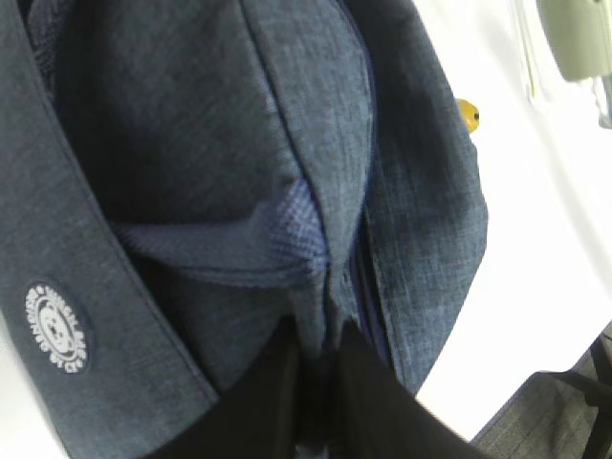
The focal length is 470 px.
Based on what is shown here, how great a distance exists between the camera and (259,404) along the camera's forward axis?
0.250 ft

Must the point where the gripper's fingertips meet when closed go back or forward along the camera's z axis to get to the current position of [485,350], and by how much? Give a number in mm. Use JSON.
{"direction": "forward", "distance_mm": 274}

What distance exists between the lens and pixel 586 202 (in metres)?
0.524

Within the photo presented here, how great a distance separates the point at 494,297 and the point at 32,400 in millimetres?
351

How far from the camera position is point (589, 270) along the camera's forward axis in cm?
48.4

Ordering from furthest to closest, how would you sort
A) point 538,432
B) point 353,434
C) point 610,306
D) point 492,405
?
point 538,432
point 610,306
point 492,405
point 353,434

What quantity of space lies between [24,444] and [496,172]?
1.399ft

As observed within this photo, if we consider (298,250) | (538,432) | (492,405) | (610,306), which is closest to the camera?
(298,250)

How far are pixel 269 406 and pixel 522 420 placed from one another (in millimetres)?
1523

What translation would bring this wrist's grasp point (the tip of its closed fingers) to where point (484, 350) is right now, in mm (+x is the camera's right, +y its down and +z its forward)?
(145, 78, 273)

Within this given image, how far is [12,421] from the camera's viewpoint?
0.228 meters

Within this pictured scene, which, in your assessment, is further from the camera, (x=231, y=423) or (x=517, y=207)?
(x=517, y=207)

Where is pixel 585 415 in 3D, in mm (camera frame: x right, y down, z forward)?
(872, 630, 1478)

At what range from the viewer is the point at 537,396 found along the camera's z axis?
140.5 centimetres

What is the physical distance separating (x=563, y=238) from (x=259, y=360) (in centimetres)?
47.4

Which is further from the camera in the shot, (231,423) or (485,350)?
(485,350)

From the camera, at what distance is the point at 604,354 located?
1321 millimetres

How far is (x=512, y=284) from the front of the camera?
428 millimetres

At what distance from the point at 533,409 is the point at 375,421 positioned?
1.558 meters

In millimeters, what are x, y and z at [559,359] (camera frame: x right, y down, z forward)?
(225, 129, 422)

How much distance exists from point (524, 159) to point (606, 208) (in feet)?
0.440

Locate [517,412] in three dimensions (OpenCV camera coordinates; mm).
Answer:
(601, 565, 1348)

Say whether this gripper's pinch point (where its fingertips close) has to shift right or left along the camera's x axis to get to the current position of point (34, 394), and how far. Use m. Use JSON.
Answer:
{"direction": "left", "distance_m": 0.137}

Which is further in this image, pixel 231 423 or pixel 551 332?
pixel 551 332

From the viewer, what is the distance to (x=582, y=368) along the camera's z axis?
1386 mm

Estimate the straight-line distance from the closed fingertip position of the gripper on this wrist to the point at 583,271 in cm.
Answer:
45.5

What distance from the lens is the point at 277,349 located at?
0.095 metres
